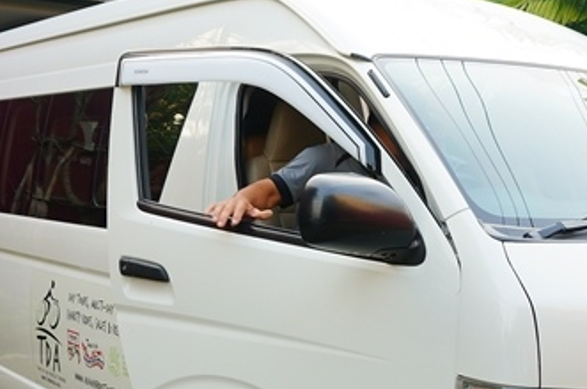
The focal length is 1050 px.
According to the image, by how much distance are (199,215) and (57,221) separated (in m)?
1.30

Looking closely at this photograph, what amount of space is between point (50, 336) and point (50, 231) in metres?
0.49

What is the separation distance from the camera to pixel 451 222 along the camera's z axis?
2.81 meters

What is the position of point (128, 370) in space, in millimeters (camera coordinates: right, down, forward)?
(-643, 689, 4116)

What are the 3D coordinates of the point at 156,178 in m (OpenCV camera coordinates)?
(-0.52, -0.06, 4.11)

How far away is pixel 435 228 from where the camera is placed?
2.83 m

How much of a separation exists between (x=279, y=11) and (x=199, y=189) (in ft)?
2.29

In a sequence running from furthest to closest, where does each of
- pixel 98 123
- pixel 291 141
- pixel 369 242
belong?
pixel 98 123 → pixel 291 141 → pixel 369 242

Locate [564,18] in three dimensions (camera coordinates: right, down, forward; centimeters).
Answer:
(183, -118, 704)

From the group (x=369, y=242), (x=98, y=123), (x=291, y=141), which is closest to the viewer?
(x=369, y=242)

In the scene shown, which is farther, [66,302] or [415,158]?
[66,302]

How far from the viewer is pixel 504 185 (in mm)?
3002

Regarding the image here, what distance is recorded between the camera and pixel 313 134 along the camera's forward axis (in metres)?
3.64

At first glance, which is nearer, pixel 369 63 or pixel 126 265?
pixel 369 63

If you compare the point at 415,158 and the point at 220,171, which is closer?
the point at 415,158

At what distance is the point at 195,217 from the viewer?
3.77 metres

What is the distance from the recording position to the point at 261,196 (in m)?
3.50

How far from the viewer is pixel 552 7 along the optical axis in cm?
707

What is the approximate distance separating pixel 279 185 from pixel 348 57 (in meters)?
0.49

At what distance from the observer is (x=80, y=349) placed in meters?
4.61

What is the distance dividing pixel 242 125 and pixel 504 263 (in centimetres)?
137

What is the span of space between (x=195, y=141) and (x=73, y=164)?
1.08 m

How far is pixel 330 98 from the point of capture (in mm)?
3261
